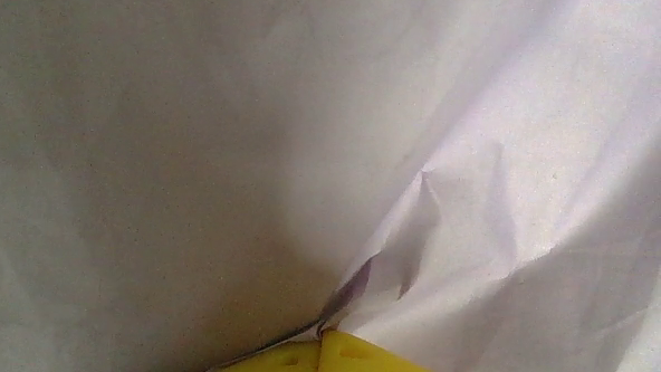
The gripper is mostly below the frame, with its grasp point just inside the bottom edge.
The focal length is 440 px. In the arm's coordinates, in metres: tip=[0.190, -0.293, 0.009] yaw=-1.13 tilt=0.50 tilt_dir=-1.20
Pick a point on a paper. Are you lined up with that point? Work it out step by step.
Paper: pixel (193, 112)
Spot straight below the gripper: (315, 355)
Gap right in the picture ≈ -0.018 m
Gap up in the picture ≈ 0.057 m
Picture right, in the arm's axes = (cos(yaw), sin(yaw)) = (cos(-1.13), sin(-1.13)) = (0.427, -0.904)
Picture up, in the arm's axes = (-sin(yaw), cos(yaw)) = (0.904, 0.427)
Move = gap right · picture right + gap up · picture up = -0.018 · (0.427, -0.904) + 0.057 · (0.904, 0.427) = (0.044, 0.041) m
Goal = tip + move = (0.190, -0.293) + (0.044, 0.041) = (0.234, -0.252) m
Distance to move = √(0.044² + 0.041²) = 0.060 m
Lined up (within 0.02 m)? 0.060 ≥ 0.02, so no
